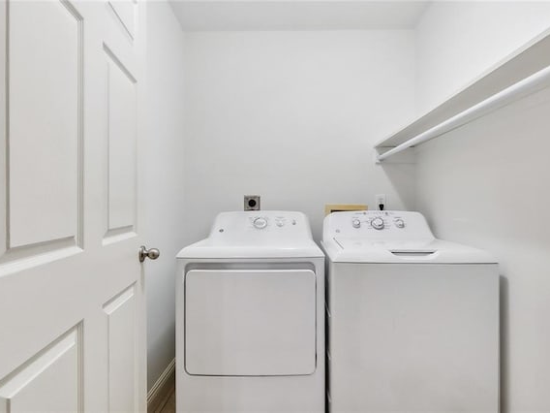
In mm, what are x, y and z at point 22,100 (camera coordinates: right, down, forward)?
(-435, -183, 529)

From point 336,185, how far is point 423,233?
0.65 m

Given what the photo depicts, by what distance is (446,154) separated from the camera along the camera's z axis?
1.64m

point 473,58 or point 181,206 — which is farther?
point 181,206

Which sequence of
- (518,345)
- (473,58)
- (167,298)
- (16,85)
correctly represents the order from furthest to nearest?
(167,298) > (473,58) > (518,345) > (16,85)

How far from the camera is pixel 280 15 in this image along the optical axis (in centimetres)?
192

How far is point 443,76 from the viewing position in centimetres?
168

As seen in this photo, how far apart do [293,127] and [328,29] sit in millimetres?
710

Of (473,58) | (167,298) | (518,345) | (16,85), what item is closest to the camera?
(16,85)

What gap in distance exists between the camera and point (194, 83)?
2118mm

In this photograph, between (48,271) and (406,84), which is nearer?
(48,271)

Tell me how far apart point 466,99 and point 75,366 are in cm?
144

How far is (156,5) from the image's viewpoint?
163cm

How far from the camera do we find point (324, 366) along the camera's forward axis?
1.31 m

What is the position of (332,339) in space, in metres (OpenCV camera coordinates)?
(0.24, 0.54, 1.22)

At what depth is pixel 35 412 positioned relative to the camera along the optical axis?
559 mm

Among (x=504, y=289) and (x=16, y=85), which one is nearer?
(x=16, y=85)

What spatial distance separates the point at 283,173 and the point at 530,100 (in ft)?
4.47

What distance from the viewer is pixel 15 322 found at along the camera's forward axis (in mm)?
508

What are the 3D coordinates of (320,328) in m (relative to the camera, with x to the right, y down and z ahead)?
(0.20, 0.53, 1.29)

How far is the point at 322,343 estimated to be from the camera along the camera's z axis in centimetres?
129

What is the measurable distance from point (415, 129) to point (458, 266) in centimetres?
76

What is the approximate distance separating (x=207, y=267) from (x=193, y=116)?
4.02 ft
